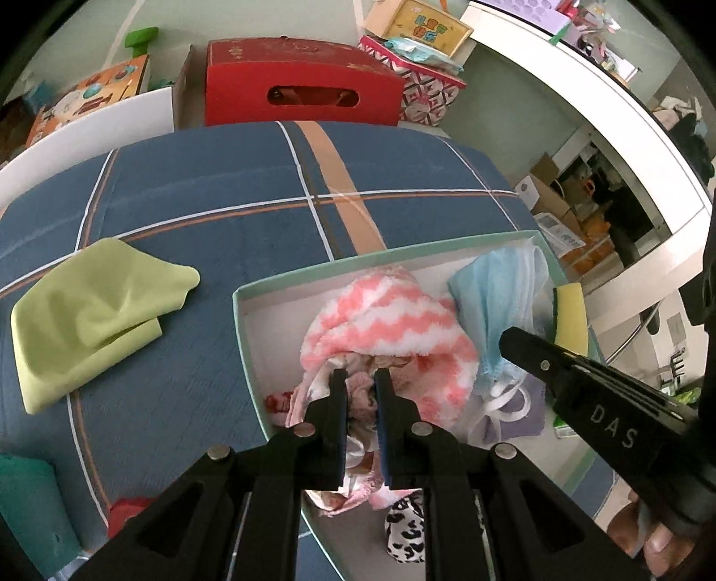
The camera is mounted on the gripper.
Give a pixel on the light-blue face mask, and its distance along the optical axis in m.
(492, 291), 0.16 meters

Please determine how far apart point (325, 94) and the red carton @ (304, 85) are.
0.04 meters

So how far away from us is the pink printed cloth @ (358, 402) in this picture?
0.11 meters

